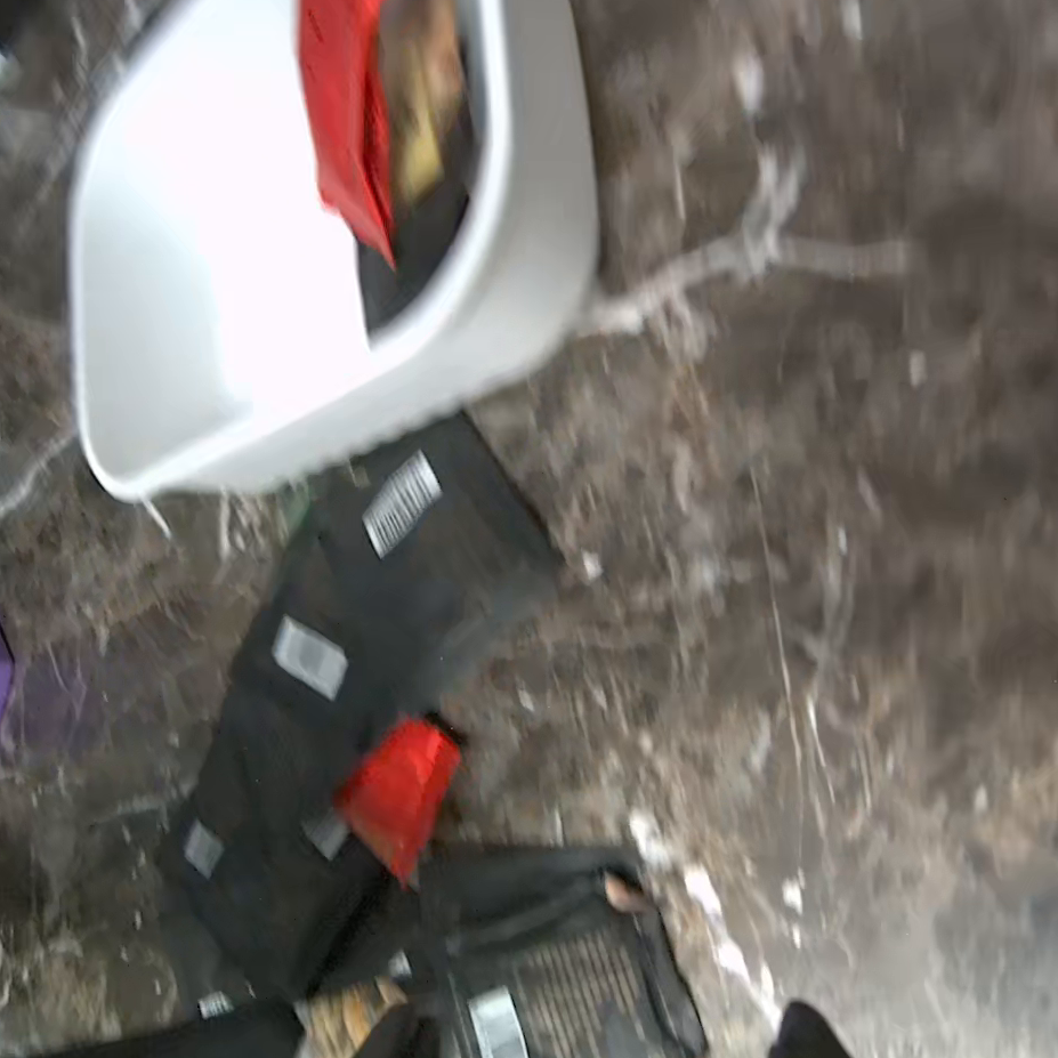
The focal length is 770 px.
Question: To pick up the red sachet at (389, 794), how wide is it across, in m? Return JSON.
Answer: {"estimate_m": 0.036}

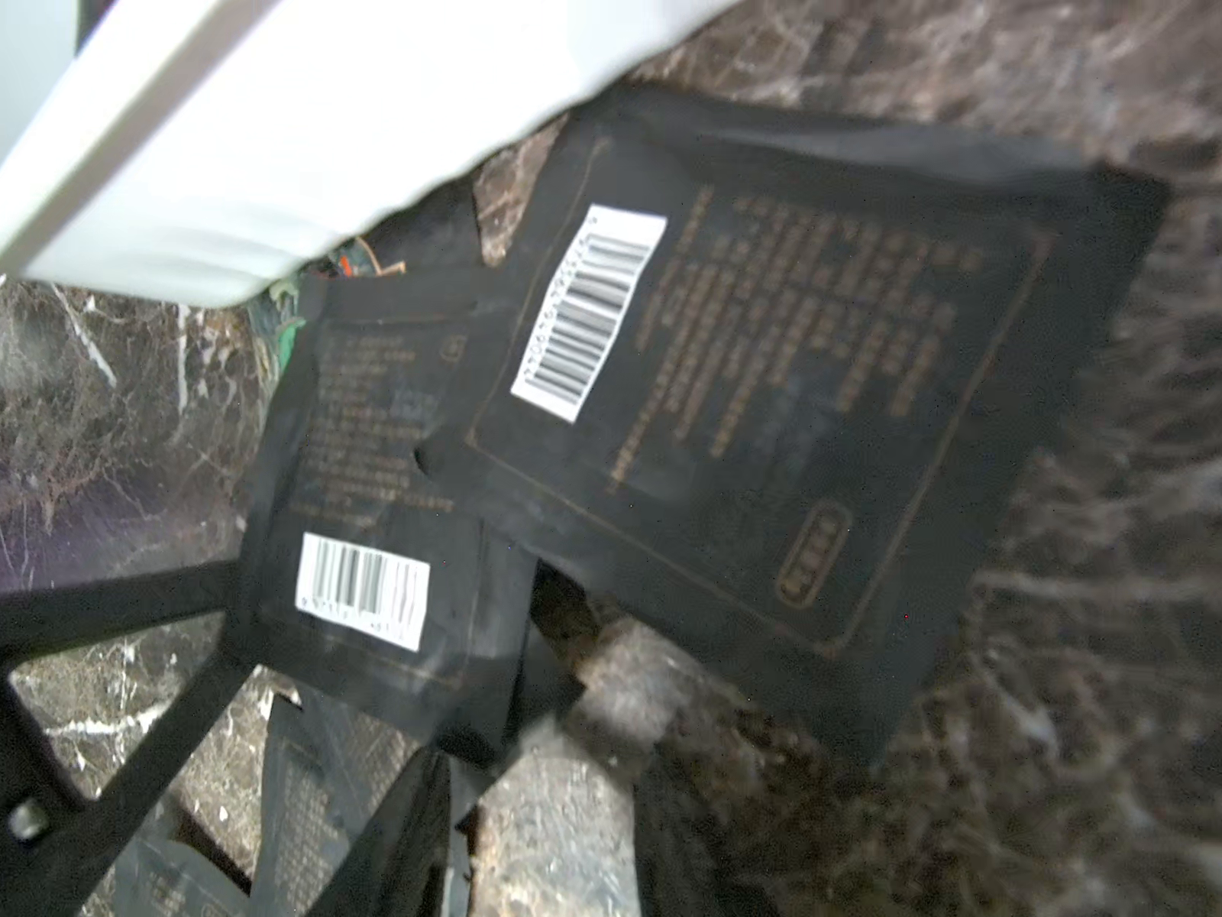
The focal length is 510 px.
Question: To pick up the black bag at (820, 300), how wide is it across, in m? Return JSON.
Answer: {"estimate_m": 0.087}

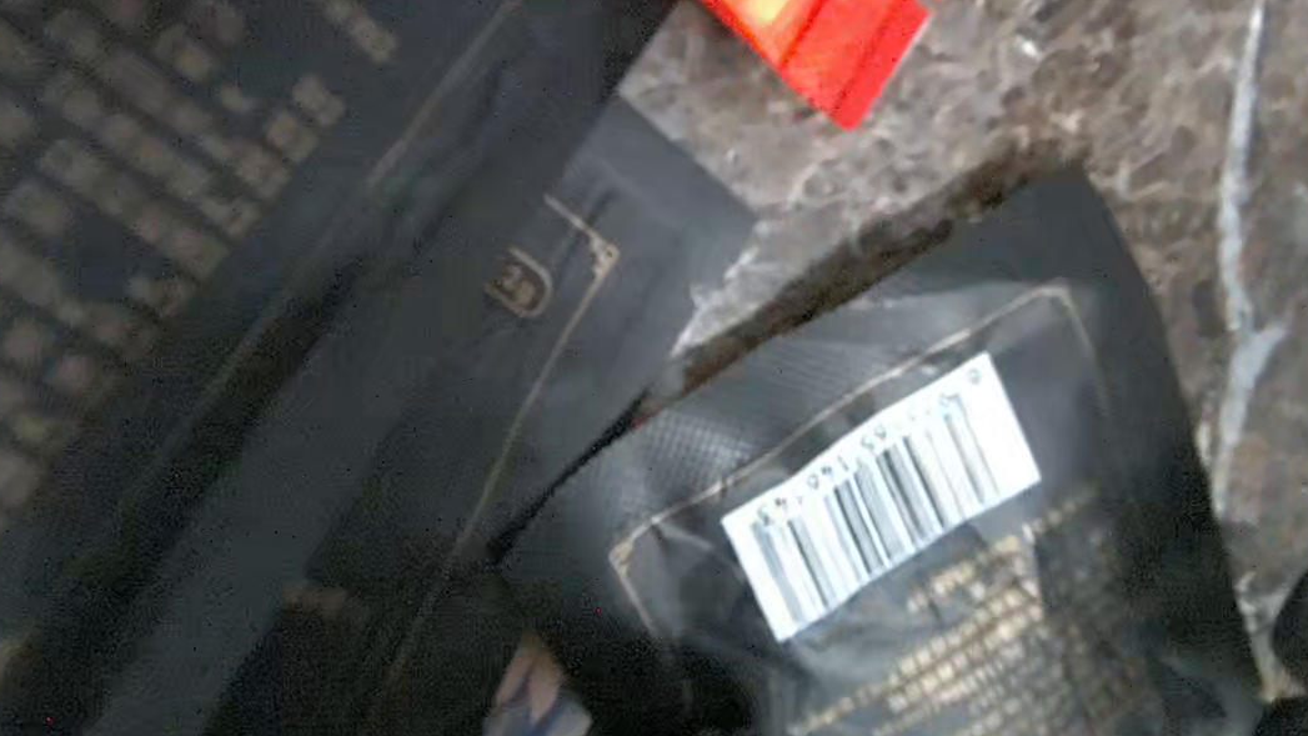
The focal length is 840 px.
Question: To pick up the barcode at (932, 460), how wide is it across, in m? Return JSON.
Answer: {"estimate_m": 0.015}

